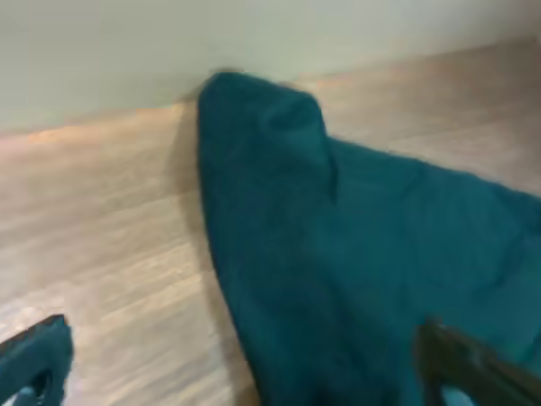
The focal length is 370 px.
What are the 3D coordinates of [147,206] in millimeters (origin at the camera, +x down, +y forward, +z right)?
(3, 286, -99)

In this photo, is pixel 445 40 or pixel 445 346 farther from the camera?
pixel 445 40

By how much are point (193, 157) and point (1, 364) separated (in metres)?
0.270

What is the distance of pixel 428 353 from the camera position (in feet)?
0.296

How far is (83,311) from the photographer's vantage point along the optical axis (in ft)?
0.767

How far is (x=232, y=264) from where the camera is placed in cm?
27.7

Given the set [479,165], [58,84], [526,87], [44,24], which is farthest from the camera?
[526,87]

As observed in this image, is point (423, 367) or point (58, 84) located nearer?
point (423, 367)

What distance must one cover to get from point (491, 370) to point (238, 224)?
0.761 ft

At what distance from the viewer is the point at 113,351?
228mm

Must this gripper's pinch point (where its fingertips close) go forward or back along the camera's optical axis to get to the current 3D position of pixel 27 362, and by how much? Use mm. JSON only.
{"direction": "back", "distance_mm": 22}

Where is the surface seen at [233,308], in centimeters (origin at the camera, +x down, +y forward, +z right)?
(7.7, 26.5, -2.7)

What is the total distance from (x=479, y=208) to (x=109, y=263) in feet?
1.152

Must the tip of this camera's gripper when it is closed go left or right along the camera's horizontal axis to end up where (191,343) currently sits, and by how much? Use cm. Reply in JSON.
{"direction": "left", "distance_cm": 4.7}

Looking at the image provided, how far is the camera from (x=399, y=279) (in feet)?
1.019

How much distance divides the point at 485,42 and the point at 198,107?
52.8 cm

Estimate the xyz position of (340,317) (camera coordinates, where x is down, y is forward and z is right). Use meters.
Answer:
(0.084, 0.271, 0.051)

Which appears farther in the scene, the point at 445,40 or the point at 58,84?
the point at 445,40

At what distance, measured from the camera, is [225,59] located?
1.103 ft

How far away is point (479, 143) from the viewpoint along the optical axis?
1.564 ft

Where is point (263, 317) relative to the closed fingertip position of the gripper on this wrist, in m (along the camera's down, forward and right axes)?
(0.048, 0.167, 0.002)

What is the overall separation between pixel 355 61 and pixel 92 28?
1.057 feet

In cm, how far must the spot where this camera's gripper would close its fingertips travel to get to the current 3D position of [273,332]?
17.3

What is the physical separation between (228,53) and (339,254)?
20.4 centimetres

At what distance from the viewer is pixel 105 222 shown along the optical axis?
269 mm

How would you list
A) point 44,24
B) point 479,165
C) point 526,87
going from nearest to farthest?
1. point 44,24
2. point 479,165
3. point 526,87

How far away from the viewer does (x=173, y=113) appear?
1.128 feet
